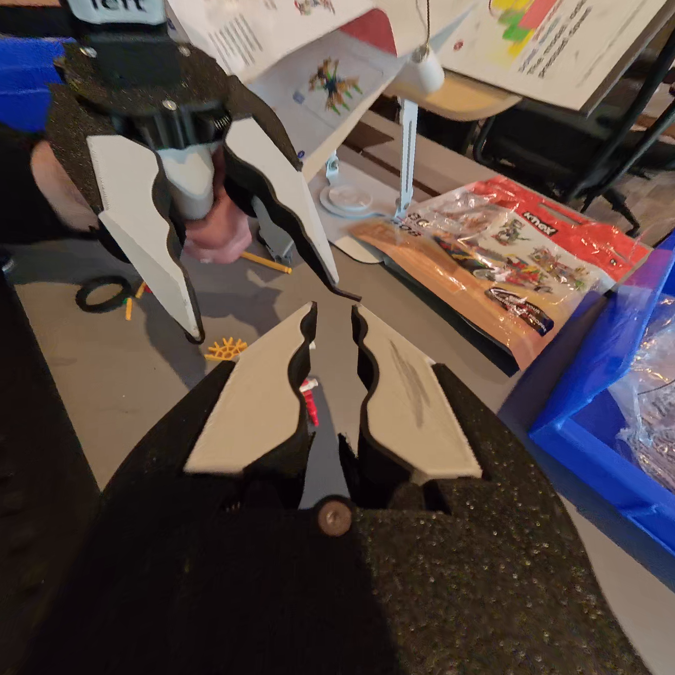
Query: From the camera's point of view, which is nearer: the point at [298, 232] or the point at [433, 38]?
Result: point at [298, 232]
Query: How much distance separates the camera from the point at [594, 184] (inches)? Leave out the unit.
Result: 41.7
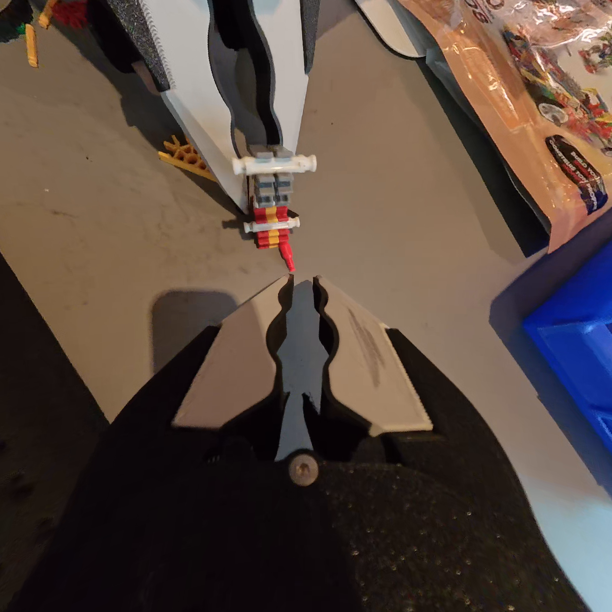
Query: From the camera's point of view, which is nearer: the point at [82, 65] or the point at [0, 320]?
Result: point at [0, 320]
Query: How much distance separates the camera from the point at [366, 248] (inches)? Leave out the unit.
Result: 7.1
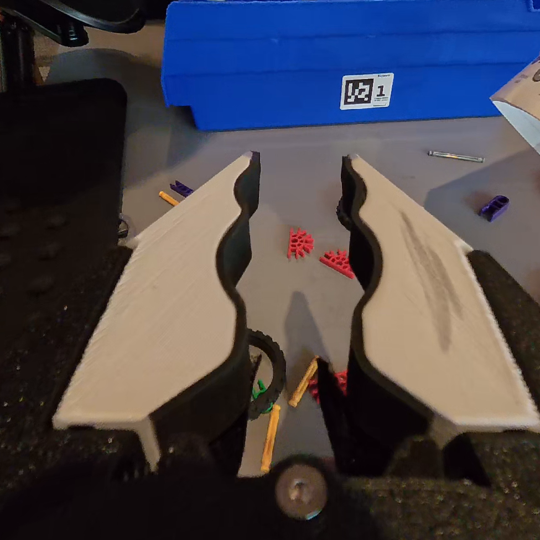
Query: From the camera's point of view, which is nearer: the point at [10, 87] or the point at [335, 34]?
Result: point at [335, 34]
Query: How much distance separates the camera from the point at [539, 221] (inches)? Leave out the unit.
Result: 10.8
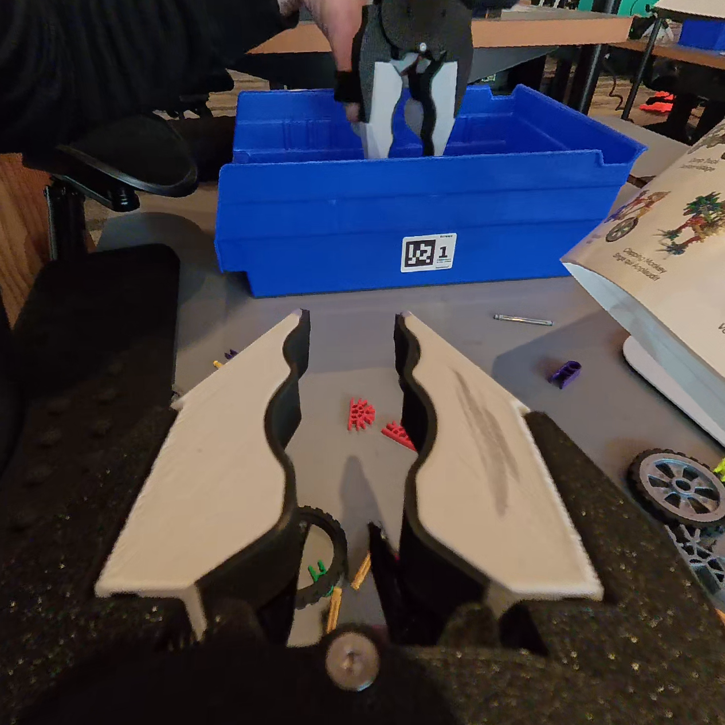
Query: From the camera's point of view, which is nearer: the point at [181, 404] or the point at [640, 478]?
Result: point at [181, 404]
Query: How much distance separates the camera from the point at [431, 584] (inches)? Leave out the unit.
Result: 2.9
